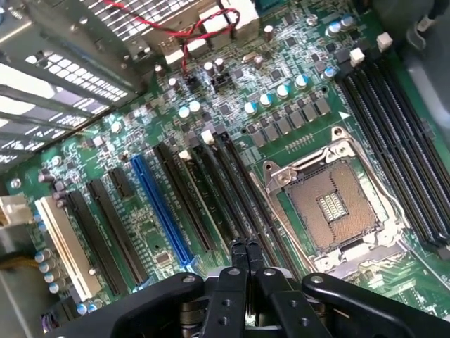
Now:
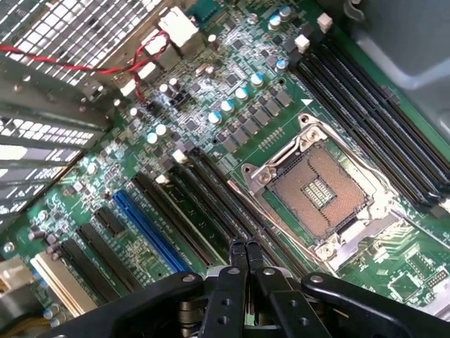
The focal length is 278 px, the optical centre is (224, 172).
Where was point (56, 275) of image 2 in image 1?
[57, 222]
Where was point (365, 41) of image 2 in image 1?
[417, 70]
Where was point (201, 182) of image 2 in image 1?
[221, 167]
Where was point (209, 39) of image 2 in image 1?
[265, 29]
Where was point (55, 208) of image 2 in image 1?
[70, 157]
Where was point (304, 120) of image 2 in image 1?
[336, 133]
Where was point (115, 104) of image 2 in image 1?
[156, 69]
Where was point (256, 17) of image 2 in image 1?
[316, 20]
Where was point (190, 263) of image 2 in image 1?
[190, 243]
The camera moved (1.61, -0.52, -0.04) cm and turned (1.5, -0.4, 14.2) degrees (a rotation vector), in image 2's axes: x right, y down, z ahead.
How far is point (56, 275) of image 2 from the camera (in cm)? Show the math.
Same point in image 1: (57, 222)
Lens distortion: small
Without the rotation = (57, 222) rotated by (-1.5, 0.4, -14.2) degrees = (77, 269)
Parallax in x = 77 − 56 = 21 px
Pixels from centre = 77 − 224 = -147 px
Depth = (focal length × move right − pixels from centre × move ahead) / parallax = (278 × 1.61 − (-147) × (-0.04)) / 21 = (447.58 − 5.88) / 21 = 441.7 / 21 = 21.0 cm
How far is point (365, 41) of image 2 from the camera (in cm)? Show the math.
Same point in image 1: (417, 70)
Lens distortion: small
Without the rotation = (417, 70) rotated by (-1.5, 0.4, -14.2) degrees = (388, 34)
Parallax in x = 388 − 365 = 23 px
Pixels from centre = 388 − 224 = 164 px
Depth = (focal length × move right − pixels from centre × move ahead) / parallax = (278 × 1.61 − 164 × (-0.04)) / 23 = (447.58 − (-6.56)) / 23 = 454.14 / 23 = 19.7 cm
